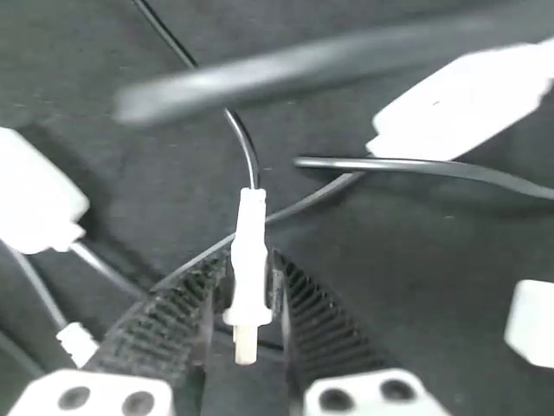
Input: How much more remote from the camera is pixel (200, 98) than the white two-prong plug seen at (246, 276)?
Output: Around 3.8cm.
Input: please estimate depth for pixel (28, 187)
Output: Around 15.1cm.
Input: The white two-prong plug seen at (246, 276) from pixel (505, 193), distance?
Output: Around 11.3cm.
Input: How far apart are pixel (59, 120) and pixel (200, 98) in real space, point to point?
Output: Around 6.1cm.
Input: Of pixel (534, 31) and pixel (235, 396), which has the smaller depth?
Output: Pixel (534, 31).
